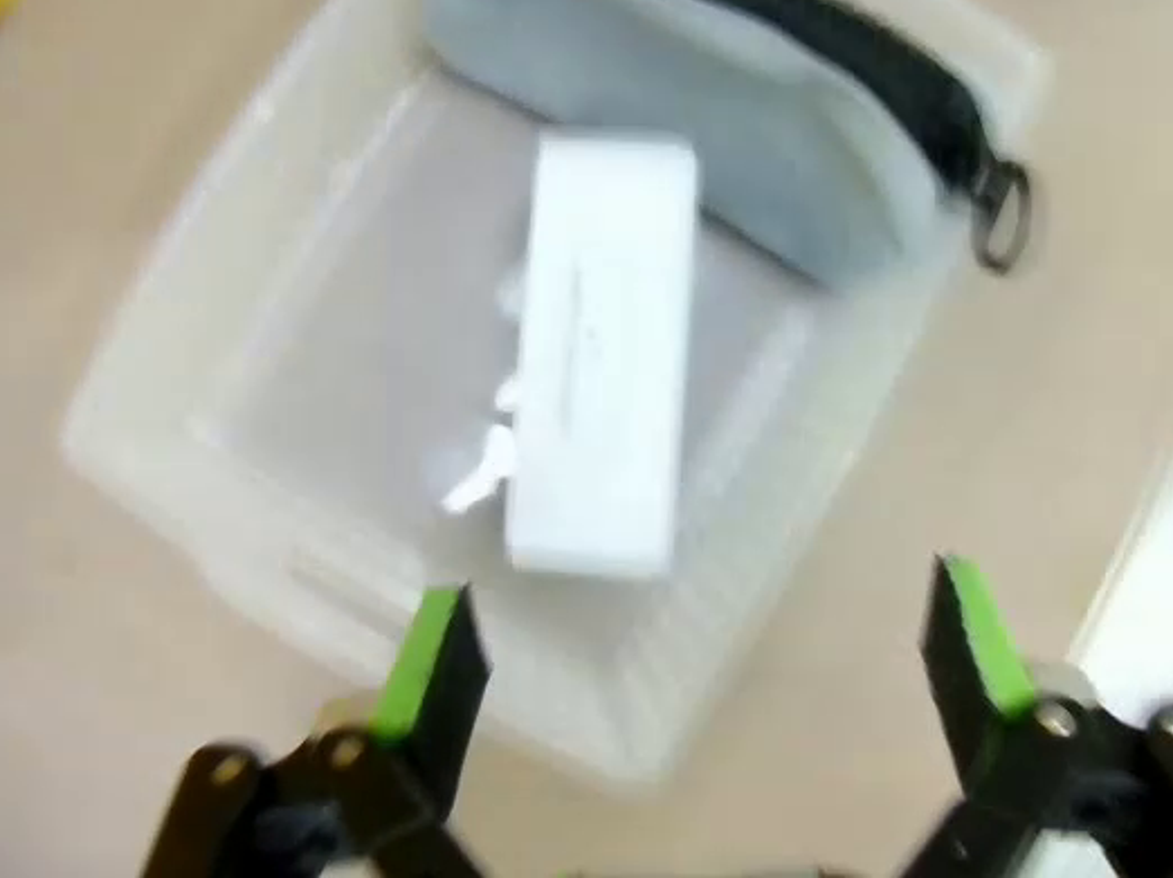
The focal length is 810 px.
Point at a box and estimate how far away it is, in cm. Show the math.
Location: (601, 353)
Opposite edges: (554, 574), (592, 134)
Size in the image = √((592 − 554)² + (574 − 134)²) = 442 px
True size ≈ 13.3 cm
Depth = focal length × true size / size in the image = 810 × 13.3 / 442 = 24.4 cm
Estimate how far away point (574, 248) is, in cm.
24.2
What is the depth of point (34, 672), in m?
0.263
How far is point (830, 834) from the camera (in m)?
0.311
